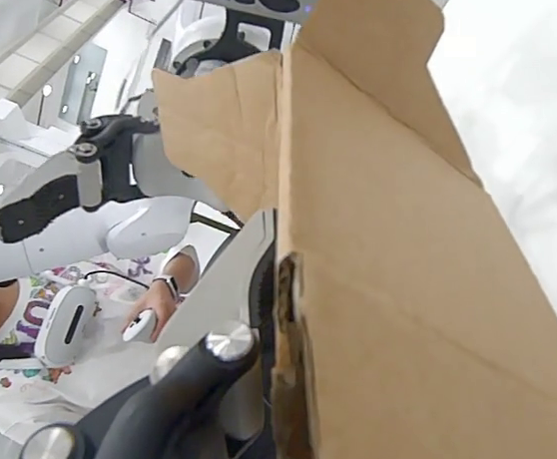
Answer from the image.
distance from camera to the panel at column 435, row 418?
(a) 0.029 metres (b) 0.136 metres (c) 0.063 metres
c
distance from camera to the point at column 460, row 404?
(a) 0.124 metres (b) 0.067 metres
b
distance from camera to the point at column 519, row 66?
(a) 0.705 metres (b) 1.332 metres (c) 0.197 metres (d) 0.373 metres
d
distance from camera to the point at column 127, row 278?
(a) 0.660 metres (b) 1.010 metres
b
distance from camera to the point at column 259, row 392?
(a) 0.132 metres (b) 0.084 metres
b
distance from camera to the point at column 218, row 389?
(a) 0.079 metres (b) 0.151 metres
a
